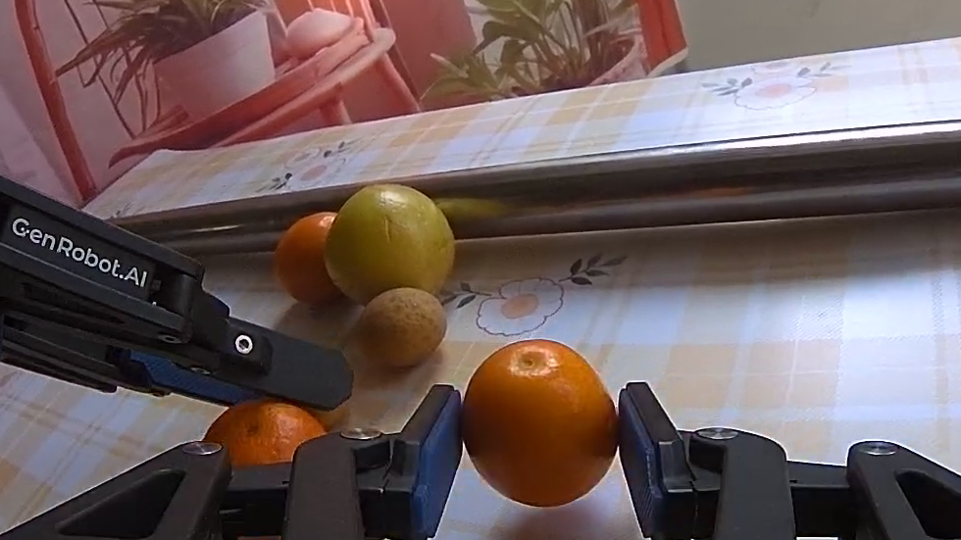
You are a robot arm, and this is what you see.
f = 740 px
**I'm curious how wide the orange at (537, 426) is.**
2.9 cm.

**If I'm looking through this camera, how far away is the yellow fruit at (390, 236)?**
24.6 cm.

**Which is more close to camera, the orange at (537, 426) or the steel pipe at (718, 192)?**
The orange.

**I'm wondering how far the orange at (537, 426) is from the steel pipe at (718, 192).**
13.0 cm.

